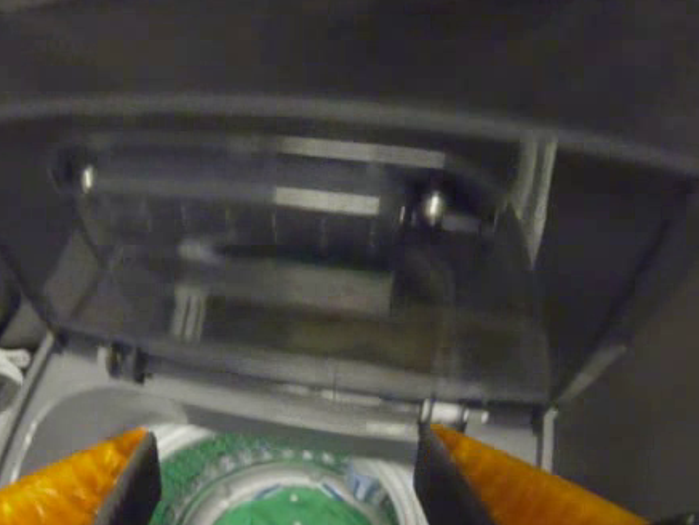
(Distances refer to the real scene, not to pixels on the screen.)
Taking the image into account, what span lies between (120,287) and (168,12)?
348 mm

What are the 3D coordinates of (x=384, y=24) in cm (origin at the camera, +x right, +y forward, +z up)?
(3.9, 45.6, 26.0)

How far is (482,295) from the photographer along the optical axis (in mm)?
247

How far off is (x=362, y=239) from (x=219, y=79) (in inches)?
15.53

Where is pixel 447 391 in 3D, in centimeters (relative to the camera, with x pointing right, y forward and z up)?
(6.2, 31.6, -9.2)

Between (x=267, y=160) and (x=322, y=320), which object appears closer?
(x=267, y=160)

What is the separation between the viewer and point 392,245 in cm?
22.6

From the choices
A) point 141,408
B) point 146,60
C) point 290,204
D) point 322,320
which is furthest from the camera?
point 146,60

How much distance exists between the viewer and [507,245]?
220mm

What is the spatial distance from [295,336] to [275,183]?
12.5cm

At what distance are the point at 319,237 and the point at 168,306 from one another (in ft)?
0.397

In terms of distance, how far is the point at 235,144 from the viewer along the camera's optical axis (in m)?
0.194

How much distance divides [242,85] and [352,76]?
0.395ft

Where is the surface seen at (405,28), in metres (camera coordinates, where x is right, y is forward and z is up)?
(0.059, 0.457, 0.257)

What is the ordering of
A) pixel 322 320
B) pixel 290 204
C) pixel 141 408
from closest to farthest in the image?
pixel 290 204 < pixel 322 320 < pixel 141 408

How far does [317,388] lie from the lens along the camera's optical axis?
1.107 ft

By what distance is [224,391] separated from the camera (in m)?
0.346

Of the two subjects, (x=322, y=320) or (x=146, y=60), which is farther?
(x=146, y=60)

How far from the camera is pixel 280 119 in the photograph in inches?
7.11

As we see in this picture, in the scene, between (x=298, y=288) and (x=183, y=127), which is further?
(x=298, y=288)

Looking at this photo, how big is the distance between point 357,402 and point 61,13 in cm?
52.5

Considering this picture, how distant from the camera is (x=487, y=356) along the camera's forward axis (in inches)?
11.17

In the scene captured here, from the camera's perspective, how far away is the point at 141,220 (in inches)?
9.14
